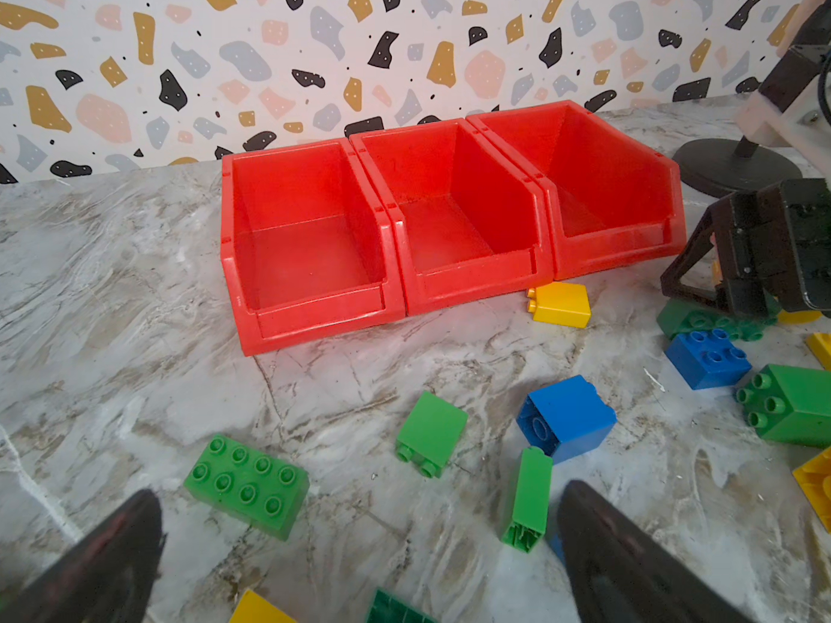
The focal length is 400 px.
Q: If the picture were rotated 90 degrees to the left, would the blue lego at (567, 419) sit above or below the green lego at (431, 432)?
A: above
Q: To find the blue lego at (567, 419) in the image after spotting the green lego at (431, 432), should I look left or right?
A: right
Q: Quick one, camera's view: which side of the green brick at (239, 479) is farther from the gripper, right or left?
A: left
